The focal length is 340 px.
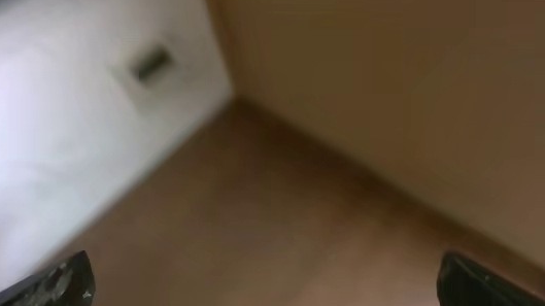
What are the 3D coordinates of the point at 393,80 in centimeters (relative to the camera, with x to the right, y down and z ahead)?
(17.5, -10.5, 48.4)

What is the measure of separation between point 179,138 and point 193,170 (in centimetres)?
9.4

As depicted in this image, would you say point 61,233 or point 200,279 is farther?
point 61,233

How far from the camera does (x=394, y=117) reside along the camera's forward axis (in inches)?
21.10

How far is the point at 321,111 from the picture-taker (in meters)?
0.65

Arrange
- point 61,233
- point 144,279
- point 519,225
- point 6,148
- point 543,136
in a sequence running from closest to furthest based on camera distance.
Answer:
point 543,136 < point 6,148 < point 519,225 < point 144,279 < point 61,233

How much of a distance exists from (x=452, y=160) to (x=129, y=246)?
1.949 ft

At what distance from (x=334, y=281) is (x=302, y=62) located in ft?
1.26

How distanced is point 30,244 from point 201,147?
37.1 centimetres

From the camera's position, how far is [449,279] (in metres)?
0.09

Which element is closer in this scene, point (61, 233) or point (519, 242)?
point (519, 242)

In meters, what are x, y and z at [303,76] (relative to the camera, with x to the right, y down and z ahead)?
(0.057, -0.141, 0.616)

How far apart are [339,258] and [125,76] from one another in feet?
1.61

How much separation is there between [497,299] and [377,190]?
2.012ft

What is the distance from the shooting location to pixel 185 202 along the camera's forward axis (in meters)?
0.69

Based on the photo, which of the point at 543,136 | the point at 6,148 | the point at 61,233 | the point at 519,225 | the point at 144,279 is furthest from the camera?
the point at 61,233

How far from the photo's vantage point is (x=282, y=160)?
72.4 cm

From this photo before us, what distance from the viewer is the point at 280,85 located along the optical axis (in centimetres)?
68.5

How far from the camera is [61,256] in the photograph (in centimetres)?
64.7

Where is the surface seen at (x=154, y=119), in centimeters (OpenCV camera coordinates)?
(-24.3, -7.0, 67.9)

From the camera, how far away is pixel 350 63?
513 mm

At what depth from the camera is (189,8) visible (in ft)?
1.97

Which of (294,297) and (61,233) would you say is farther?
(61,233)
